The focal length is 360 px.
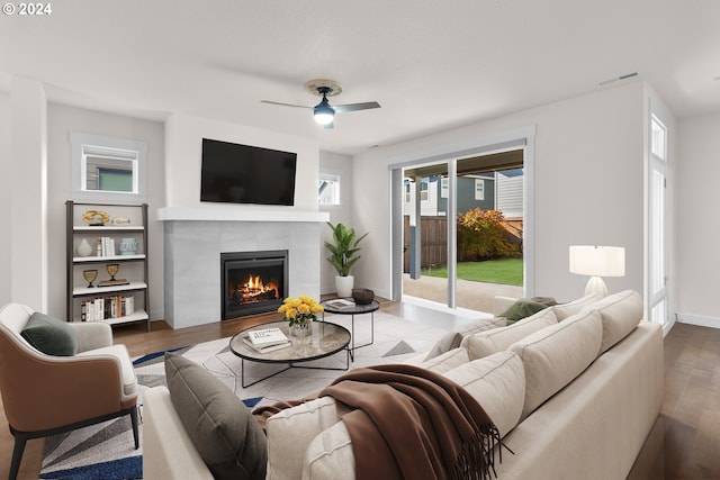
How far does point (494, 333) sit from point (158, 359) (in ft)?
10.8

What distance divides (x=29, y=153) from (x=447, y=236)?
510 cm

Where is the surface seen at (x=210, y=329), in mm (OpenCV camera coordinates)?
(-1874, 1131, 4488)

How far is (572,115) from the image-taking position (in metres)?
4.04

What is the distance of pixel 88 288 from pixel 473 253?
5.07 meters

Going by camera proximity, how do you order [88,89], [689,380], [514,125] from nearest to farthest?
[689,380] < [88,89] < [514,125]

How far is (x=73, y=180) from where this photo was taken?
4.34 meters

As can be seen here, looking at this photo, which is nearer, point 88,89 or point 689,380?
point 689,380

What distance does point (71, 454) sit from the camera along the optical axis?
203 cm

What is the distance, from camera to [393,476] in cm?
75

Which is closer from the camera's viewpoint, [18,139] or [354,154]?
[18,139]

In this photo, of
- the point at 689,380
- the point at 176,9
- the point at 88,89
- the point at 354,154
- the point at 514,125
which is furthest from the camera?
the point at 354,154

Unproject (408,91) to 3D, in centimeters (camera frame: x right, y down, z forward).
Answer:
(53, -160, 384)

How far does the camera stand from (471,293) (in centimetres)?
557

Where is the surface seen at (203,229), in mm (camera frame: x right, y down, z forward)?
(-2095, -135, 4766)

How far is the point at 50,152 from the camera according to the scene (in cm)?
420

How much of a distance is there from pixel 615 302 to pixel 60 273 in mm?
5565

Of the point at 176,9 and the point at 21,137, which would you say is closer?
the point at 176,9

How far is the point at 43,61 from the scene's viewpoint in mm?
3137

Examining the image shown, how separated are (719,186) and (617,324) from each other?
420 centimetres

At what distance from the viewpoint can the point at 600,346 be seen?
1.72 metres

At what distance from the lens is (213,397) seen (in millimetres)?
1080

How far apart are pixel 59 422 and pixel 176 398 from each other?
1.27 m
